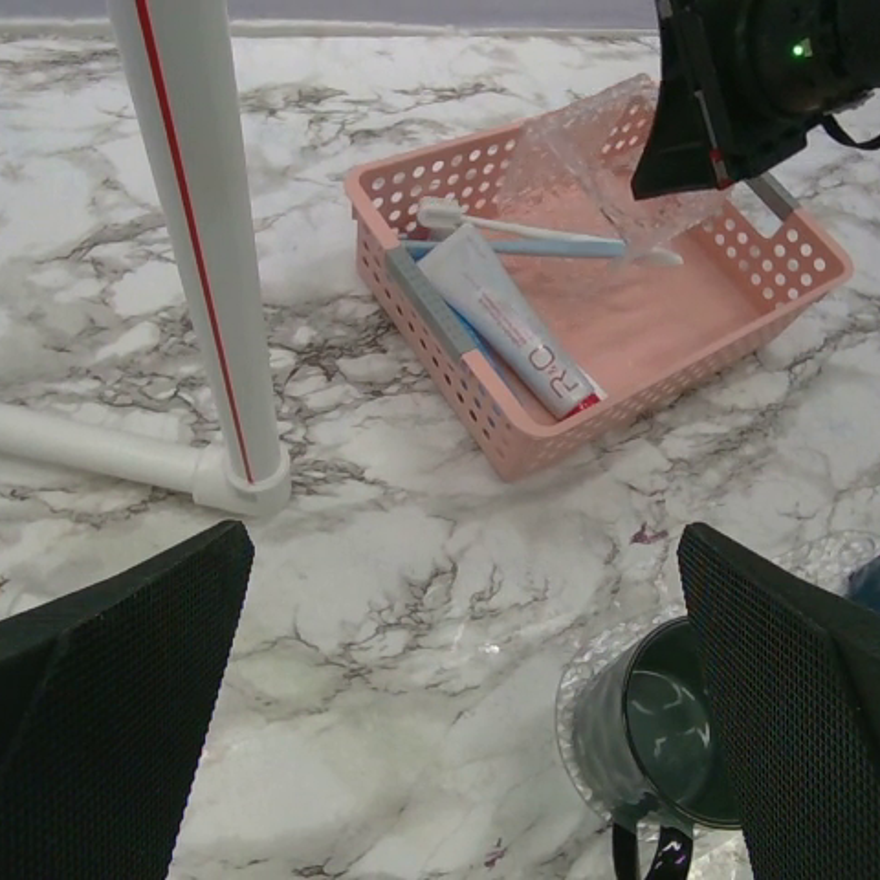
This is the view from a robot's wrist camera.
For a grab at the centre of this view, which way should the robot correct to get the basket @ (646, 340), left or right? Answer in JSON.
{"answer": "right"}
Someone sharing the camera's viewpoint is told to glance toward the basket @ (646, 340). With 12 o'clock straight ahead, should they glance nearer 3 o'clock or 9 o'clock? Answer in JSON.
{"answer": "3 o'clock"}
